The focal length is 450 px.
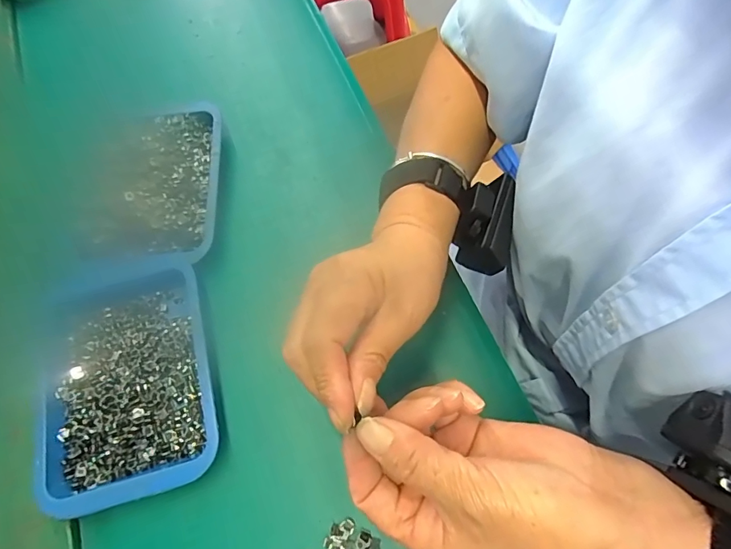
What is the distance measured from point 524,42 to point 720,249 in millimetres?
160

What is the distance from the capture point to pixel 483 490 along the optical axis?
0.181m

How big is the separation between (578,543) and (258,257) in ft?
0.891

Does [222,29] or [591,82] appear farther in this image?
[222,29]

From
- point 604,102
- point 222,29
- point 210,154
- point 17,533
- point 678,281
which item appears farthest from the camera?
point 222,29

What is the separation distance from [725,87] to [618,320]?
0.111 meters

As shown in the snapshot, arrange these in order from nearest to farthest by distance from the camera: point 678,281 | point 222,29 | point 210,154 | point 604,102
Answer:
point 678,281 < point 604,102 < point 210,154 < point 222,29

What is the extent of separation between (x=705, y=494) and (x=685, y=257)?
10.8cm

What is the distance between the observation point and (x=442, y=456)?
0.192m

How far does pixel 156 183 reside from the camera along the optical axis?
0.351m

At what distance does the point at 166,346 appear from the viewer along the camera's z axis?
1.062ft

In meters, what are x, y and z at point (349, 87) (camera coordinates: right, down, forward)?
(-0.016, -0.184, 0.441)

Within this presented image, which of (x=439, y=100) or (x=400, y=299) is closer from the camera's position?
(x=400, y=299)

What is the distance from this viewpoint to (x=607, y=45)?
213 mm

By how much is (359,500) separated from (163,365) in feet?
0.594

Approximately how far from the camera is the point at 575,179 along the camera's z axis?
0.241 m

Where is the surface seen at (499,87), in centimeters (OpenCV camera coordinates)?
(8.8, -12.4, 29.5)

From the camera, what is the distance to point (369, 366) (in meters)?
0.219

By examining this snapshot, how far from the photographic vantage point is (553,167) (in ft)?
0.844

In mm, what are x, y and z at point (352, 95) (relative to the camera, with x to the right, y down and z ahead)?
(-13, -176, 438)

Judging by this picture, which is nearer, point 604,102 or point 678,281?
point 678,281

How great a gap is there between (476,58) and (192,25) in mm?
330

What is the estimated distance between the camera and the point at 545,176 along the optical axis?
0.867ft
